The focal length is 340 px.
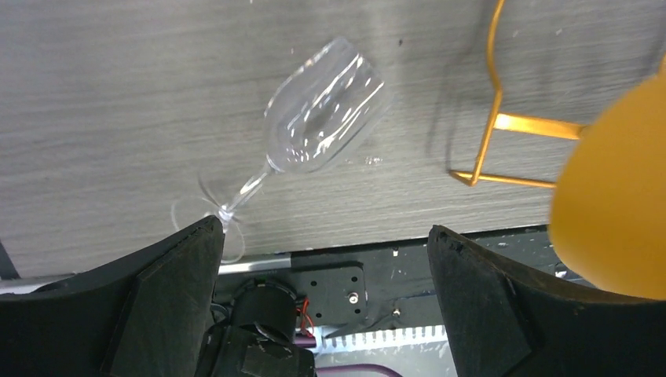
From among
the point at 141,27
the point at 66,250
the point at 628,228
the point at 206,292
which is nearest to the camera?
the point at 628,228

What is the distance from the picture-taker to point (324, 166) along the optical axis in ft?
0.980

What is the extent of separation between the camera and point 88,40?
25.6 centimetres

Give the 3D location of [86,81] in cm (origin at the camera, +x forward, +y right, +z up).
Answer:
(26.6, -19.5, 8.6)

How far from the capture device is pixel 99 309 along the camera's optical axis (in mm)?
70

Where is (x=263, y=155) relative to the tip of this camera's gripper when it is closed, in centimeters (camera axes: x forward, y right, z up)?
(14.4, -5.7, 4.8)

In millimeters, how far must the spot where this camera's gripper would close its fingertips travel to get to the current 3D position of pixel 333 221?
170

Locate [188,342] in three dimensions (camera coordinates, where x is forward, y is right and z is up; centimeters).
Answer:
(11.4, -4.9, -5.2)

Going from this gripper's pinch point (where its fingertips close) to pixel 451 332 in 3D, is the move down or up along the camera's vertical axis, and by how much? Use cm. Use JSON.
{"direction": "down", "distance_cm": 3.3}

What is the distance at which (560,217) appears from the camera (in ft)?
0.415

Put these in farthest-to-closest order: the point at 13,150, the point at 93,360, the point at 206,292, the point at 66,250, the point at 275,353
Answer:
1. the point at 66,250
2. the point at 13,150
3. the point at 275,353
4. the point at 206,292
5. the point at 93,360

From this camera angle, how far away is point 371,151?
0.969ft

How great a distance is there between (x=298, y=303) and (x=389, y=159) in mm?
170

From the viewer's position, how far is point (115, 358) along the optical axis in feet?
0.248

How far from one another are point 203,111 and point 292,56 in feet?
0.282

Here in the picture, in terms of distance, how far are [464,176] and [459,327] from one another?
0.211m

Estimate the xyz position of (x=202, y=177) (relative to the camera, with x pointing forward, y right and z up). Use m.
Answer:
(0.299, -0.115, 0.010)

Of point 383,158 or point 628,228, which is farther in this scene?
point 383,158

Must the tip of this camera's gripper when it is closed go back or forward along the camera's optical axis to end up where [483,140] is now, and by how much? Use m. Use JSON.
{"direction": "forward", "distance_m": 0.096}

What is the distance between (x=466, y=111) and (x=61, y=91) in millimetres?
331

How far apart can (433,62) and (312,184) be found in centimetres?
14.3

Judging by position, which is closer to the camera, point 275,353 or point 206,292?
point 206,292

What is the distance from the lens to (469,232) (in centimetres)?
33.4

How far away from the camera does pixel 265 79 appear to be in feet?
0.888

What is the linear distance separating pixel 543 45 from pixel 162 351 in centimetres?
32.0

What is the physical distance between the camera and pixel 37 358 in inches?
2.27

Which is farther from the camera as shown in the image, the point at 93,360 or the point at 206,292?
the point at 206,292
